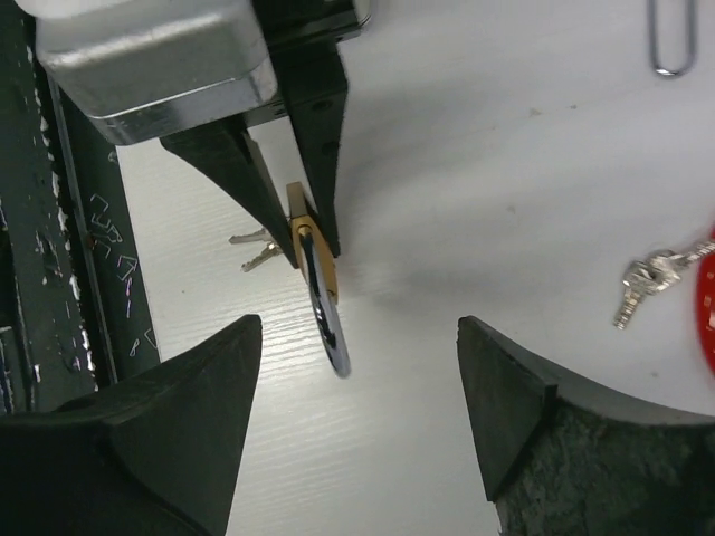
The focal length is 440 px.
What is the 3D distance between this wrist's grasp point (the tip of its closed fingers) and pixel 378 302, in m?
0.123

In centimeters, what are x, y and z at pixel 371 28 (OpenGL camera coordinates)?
(0.6, 15.8, -28.0)

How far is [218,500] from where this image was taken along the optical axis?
10.7 centimetres

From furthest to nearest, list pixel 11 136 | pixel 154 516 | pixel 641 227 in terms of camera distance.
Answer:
pixel 11 136, pixel 641 227, pixel 154 516

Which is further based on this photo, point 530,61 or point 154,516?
point 530,61

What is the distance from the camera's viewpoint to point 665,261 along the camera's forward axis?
0.257 m

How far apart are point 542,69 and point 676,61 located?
0.081 metres

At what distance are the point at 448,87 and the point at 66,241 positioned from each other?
26.9cm

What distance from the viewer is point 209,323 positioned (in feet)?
0.915

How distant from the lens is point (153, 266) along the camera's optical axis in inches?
11.16

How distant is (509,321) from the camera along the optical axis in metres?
0.266

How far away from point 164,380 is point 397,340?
0.191 meters

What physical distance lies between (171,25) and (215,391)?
0.255ft

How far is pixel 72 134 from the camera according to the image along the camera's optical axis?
306mm

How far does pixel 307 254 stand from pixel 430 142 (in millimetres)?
126

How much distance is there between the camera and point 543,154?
0.882 ft

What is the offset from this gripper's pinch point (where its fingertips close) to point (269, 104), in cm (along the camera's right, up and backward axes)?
(-3.8, 9.1, -3.7)

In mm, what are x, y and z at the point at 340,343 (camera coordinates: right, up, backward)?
(-8, -27, -169)

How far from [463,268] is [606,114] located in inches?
5.12

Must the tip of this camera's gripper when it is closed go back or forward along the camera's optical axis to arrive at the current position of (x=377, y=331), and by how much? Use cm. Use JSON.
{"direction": "forward", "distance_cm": 12.2}

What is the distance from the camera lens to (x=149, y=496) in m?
0.073

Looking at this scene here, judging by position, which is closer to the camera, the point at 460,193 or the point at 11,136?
the point at 460,193

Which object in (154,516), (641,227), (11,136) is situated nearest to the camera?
(154,516)

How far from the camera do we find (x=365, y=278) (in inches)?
10.75

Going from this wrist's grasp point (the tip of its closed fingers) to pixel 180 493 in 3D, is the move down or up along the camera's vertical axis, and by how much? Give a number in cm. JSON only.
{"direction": "down", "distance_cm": 2.4}

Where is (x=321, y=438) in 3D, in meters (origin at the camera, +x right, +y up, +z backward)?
(-0.025, -0.102, -0.270)
